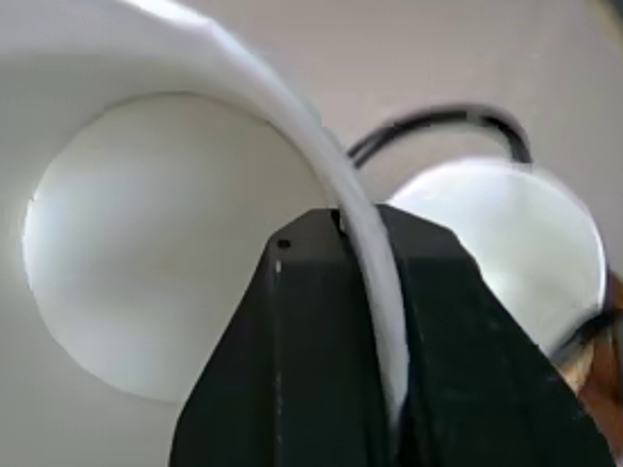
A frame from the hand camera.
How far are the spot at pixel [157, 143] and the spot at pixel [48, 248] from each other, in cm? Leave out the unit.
2.5
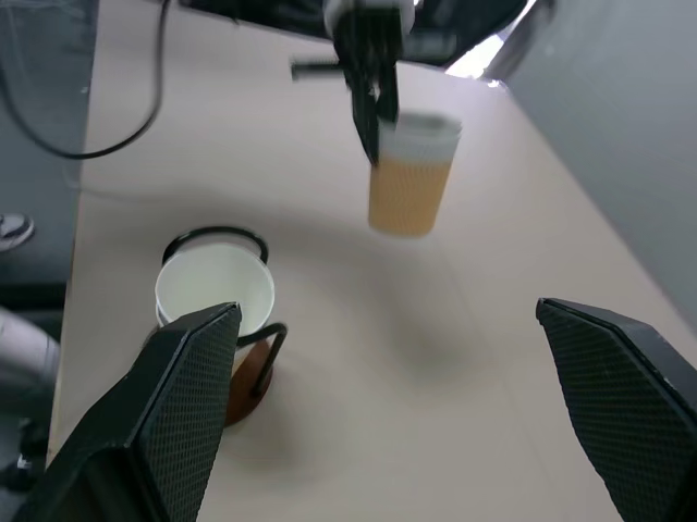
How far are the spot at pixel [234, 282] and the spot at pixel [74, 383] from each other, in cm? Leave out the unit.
15.1
